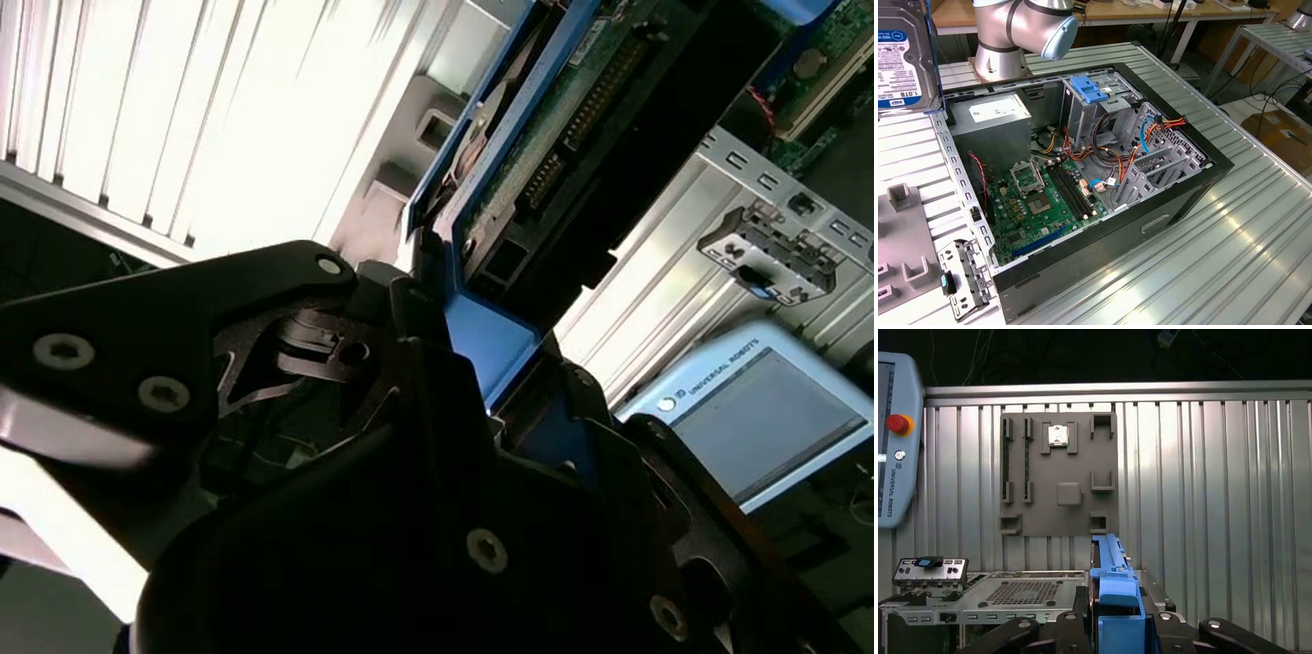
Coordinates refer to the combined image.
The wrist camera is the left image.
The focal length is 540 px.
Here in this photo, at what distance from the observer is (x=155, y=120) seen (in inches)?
17.37

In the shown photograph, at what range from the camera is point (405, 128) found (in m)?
0.434

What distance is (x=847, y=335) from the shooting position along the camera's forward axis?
1.746 ft

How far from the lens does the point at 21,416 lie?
61 mm

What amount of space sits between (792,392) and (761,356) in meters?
0.065

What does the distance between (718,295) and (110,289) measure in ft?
1.778

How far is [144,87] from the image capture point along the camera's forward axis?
1.405 ft

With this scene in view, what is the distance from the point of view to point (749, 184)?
281mm

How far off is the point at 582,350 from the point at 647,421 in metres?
0.440

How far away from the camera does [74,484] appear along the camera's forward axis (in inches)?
2.52

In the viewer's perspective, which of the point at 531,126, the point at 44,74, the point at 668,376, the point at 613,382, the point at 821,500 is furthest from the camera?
the point at 821,500

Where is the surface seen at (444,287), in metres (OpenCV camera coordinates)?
(0.002, -0.009, 0.137)

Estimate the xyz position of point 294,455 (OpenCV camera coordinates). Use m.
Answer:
(-0.459, 0.430, 1.755)

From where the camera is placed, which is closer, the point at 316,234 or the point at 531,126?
the point at 531,126

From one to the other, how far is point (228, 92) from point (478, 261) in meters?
0.382

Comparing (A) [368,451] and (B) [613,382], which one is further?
(B) [613,382]

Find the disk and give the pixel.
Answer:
(587, 108)

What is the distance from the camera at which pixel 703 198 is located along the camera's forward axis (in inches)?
18.31
